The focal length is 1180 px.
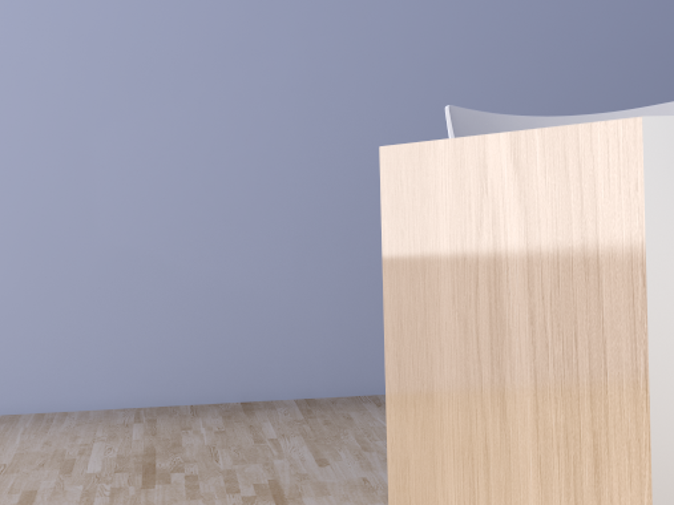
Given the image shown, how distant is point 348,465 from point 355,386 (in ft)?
2.69

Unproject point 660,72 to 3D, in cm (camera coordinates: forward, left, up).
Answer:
(365, -101, 56)

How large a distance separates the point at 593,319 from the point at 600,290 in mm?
29

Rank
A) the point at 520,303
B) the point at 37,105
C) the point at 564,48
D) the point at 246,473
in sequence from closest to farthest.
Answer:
the point at 520,303, the point at 246,473, the point at 37,105, the point at 564,48

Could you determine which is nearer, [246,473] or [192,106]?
[246,473]

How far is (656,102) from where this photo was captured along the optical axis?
3.65 metres

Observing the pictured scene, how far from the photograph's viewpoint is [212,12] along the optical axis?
343cm

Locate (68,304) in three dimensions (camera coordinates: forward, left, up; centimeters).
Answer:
(343, 78, -15)

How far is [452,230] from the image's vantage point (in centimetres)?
137

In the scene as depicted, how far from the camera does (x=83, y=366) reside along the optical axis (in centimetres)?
345

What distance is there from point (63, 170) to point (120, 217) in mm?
212

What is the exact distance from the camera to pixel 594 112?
3.63m

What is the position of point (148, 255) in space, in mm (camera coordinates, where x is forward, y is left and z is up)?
(3456, 552, -9)

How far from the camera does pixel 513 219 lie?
1132 mm

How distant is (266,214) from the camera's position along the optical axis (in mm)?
3500

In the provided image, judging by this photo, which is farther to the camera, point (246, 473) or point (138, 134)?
point (138, 134)

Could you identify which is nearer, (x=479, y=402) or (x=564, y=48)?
(x=479, y=402)

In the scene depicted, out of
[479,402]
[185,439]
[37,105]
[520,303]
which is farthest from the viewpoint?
[37,105]

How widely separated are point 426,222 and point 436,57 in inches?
83.3

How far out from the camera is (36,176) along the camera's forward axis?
339 cm

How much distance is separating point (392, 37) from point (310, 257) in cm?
70

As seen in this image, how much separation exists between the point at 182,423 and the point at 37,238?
69 centimetres

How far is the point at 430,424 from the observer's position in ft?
5.03
